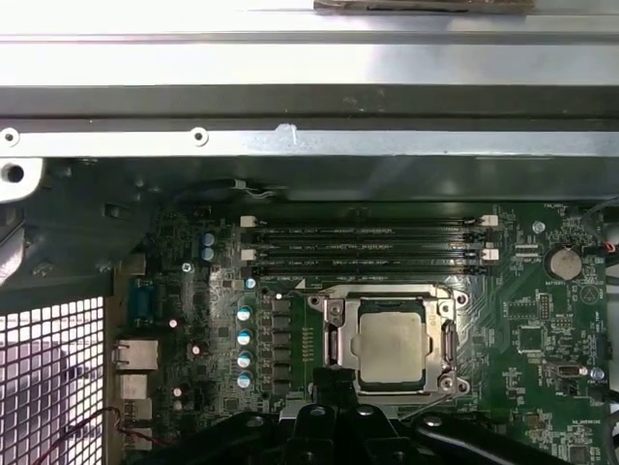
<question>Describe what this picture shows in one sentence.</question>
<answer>A black gripper reaches in from the bottom edge over a green computer motherboard mounted inside a metal case.</answer>
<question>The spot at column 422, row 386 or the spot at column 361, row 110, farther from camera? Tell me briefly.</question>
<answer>the spot at column 422, row 386</answer>
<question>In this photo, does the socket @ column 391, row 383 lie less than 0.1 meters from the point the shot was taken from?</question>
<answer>nope</answer>
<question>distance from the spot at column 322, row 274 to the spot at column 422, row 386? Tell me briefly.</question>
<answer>Around 0.093 meters, point to point.</answer>
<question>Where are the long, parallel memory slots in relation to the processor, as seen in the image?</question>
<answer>The memory slots are above the processor in the image.</answer>
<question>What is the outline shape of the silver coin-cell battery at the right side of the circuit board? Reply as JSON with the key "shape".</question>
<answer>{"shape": "round"}</answer>
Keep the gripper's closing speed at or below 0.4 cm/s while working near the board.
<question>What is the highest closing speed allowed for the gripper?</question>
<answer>0.4 cm/s</answer>
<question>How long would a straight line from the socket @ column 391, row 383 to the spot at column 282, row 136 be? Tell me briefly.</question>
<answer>Approximately 0.191 meters.</answer>
